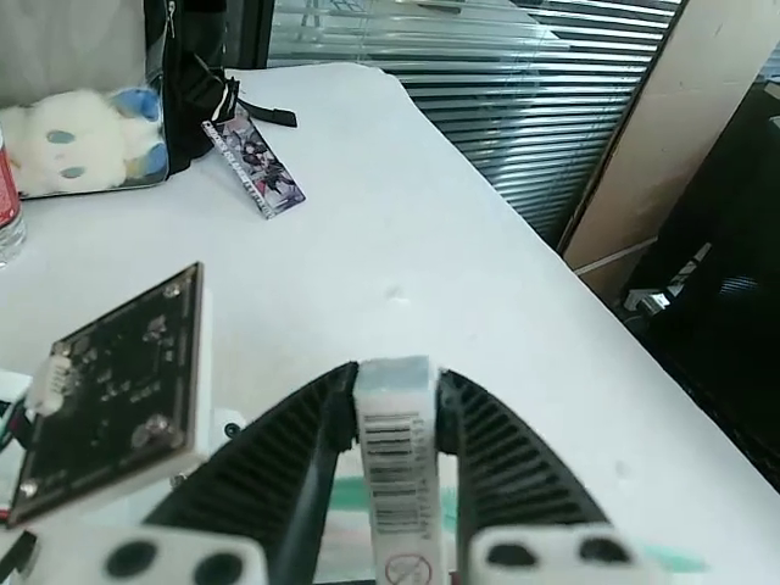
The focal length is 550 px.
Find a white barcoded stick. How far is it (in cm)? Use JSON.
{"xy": [397, 473], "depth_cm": 12.9}
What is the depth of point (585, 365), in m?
0.49
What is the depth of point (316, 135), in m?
0.60
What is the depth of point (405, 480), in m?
0.13
